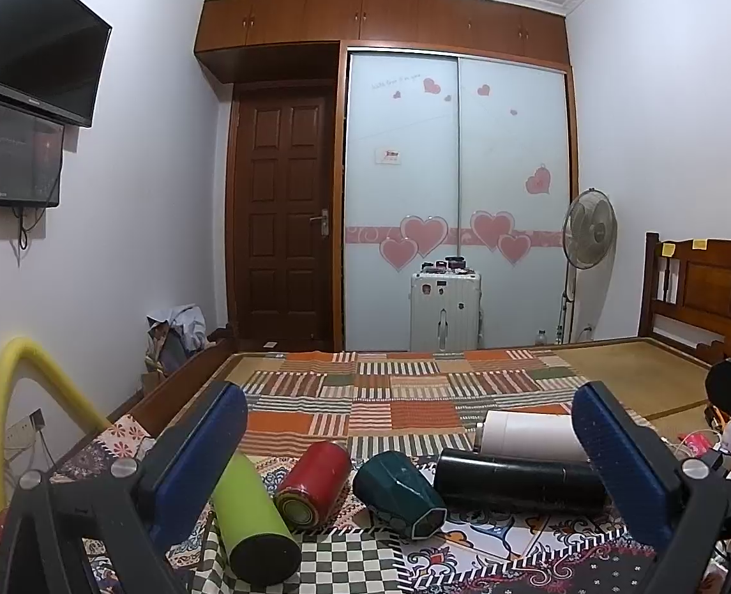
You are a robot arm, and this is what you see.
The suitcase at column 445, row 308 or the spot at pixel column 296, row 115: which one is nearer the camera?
the suitcase at column 445, row 308
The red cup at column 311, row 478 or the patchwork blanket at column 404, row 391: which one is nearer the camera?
the red cup
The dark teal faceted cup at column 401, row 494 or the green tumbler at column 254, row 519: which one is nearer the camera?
the green tumbler
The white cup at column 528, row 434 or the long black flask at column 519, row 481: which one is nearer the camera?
the long black flask
